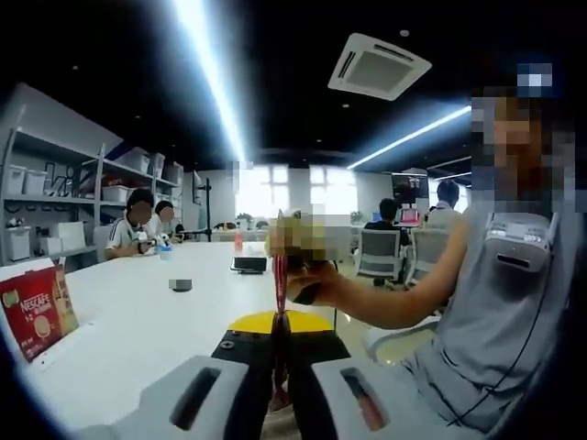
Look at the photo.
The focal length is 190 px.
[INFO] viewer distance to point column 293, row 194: 17 feet
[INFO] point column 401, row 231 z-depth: 6 feet
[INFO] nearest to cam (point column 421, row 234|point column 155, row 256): point column 155, row 256
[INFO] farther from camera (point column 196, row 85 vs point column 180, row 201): point column 180, row 201
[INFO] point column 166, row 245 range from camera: 4 feet
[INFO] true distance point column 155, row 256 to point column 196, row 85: 7 feet
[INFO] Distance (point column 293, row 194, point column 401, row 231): 12 feet
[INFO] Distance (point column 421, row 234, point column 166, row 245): 7 feet
